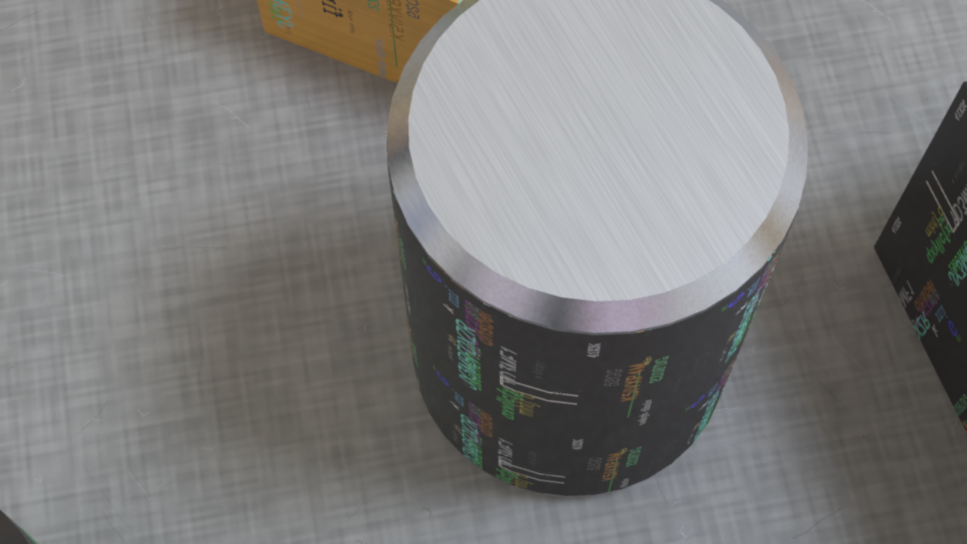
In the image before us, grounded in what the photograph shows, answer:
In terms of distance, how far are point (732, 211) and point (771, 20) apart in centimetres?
15.8

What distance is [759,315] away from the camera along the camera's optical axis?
0.375 m

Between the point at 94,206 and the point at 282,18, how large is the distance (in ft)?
0.219

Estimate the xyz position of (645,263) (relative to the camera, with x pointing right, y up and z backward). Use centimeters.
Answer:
(2.7, 0.1, -26.0)

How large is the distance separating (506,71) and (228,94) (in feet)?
0.470

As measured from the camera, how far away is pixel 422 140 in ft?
0.884

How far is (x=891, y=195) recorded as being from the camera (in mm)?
387

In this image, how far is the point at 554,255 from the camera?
0.261 meters

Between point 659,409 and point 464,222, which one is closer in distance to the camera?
point 464,222

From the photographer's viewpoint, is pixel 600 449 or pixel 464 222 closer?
pixel 464 222

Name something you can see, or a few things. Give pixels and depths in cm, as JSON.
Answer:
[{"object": "can", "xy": [587, 227], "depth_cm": 26.3}]

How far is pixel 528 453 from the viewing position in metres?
0.328

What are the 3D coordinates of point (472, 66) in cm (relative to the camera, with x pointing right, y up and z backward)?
(-0.2, 3.6, -27.5)

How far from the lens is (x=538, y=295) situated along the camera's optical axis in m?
0.258

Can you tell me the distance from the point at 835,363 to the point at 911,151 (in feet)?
0.202

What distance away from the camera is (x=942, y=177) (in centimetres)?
33.1

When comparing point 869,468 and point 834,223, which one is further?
point 834,223

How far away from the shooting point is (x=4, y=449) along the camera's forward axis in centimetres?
36.2
